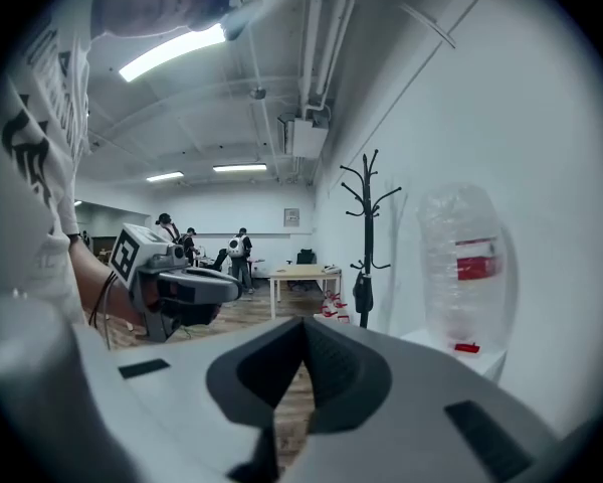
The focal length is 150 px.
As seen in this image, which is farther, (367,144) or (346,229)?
(346,229)

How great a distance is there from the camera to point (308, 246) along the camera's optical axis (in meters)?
4.71

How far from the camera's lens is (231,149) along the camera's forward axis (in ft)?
10.23

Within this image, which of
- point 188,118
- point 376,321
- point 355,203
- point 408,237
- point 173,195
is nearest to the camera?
point 408,237

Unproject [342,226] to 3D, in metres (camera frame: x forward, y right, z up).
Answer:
(2.127, 0.585, 0.209)

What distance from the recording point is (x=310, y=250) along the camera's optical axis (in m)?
4.67

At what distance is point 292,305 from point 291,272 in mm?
957

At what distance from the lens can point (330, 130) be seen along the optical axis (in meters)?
2.33

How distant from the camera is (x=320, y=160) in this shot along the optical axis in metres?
3.19

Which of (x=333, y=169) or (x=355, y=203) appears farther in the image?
(x=333, y=169)

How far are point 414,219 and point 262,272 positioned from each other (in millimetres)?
4399

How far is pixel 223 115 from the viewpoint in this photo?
2.06 meters

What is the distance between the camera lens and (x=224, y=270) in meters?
4.21

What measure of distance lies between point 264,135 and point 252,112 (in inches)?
26.97

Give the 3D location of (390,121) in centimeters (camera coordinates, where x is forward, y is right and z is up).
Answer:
(84.1, 65.5, 88.2)

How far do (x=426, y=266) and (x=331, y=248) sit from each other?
90.62 inches

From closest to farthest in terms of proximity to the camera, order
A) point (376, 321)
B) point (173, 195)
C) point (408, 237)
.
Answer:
point (408, 237) → point (376, 321) → point (173, 195)

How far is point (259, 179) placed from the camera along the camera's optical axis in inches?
174.48

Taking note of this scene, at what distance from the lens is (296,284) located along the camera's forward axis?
4071 mm

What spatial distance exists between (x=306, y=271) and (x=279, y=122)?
2355mm

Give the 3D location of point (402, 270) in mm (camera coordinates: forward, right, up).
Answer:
(849, 639, -182)

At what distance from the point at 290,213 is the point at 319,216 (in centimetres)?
114.4

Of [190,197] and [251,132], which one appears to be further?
[190,197]
